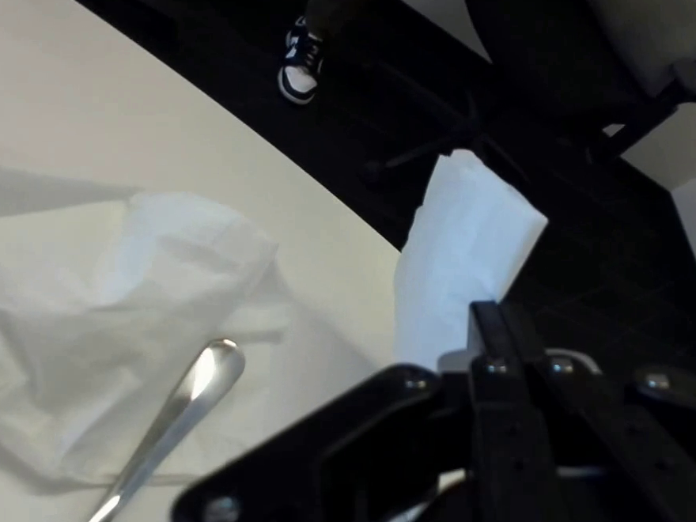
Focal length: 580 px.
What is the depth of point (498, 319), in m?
0.153
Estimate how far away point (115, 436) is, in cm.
20.0
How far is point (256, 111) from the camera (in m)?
1.489
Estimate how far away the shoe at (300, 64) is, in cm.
158.1
